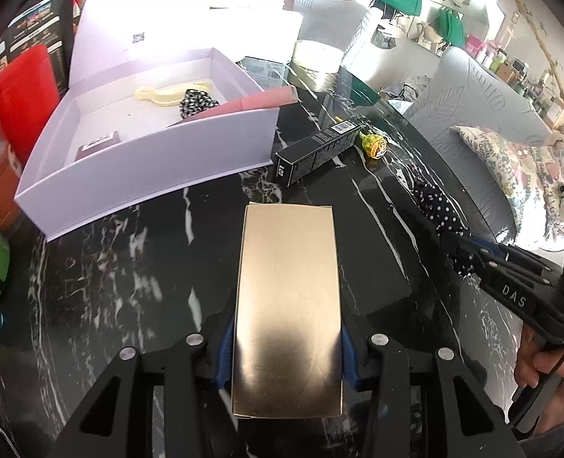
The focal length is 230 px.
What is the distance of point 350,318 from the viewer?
9.2cm

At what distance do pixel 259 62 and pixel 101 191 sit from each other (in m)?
0.391

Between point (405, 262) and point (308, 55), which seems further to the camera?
point (308, 55)

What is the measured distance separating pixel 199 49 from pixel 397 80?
7.584ft

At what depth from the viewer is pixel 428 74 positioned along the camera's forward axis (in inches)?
55.69

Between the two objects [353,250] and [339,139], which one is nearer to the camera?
[353,250]

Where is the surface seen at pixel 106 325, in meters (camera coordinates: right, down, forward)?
(-0.114, 0.062, 0.108)

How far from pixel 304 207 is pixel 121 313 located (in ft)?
0.431

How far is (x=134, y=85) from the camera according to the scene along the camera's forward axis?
0.232 metres

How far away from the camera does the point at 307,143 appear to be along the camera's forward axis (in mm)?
189

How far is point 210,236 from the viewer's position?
15.6cm

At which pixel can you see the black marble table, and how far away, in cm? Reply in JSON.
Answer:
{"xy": [135, 281], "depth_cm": 12.9}

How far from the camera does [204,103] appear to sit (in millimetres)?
205

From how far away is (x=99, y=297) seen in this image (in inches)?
4.57

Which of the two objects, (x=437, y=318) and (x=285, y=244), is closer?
(x=285, y=244)

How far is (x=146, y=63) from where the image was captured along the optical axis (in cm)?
21.6

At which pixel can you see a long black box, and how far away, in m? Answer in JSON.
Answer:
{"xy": [315, 154], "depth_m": 0.189}

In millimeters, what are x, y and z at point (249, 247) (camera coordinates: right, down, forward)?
(-15, 8, 103)

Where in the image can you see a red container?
[21, 93]

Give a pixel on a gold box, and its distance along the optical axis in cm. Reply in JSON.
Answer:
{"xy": [287, 305], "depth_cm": 9.1}

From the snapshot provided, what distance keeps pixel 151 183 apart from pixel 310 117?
203 mm

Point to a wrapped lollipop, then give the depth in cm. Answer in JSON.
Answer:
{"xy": [376, 146], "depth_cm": 22.1}

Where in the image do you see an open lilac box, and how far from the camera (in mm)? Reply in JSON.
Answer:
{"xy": [142, 157], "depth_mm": 133}
